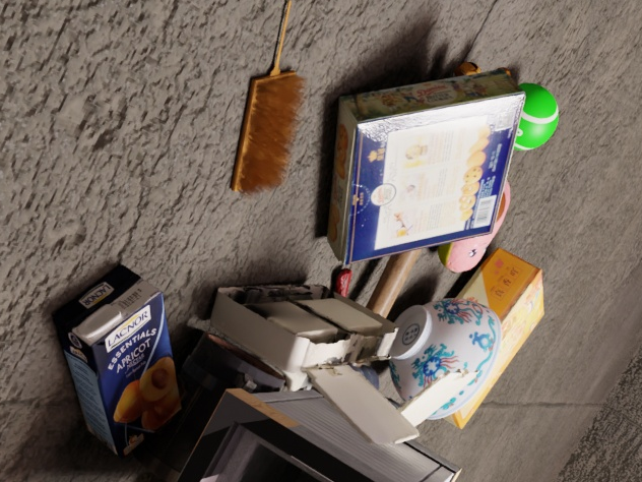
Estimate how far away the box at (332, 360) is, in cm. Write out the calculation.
Edge pixels: (220, 287), (430, 416)
Physical size across the line of sight ≈ 19.4 cm
Size in pixels = √((430 - 220)² + (416 - 287)²) = 246 px
Focal length ≈ 930 px
Depth = focal length × physical size / size in pixels = 930 × 19.4 / 246 = 73.3 cm
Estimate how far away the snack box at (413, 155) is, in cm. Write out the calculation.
Edge pixels: (333, 165), (510, 165)
Physical size across the line of sight ≈ 14.4 cm
Size in pixels = 510 - 333 = 177 px
Depth = focal length × physical size / size in pixels = 930 × 14.4 / 177 = 75.7 cm
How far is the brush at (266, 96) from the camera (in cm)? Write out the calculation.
Edge pixels: (291, 0), (252, 193)
Physical size across the line of sight ≈ 13.3 cm
Size in pixels = √((291 - 252)² + (193 - 0)²) = 197 px
Depth = focal length × physical size / size in pixels = 930 × 13.3 / 197 = 62.8 cm
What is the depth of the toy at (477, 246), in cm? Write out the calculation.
Edge pixels: (440, 261), (511, 192)
Physical size across the line of sight ≈ 10.6 cm
Size in pixels = √((511 - 440)² + (261 - 192)²) = 99 px
Depth = focal length × physical size / size in pixels = 930 × 10.6 / 99 = 99.6 cm
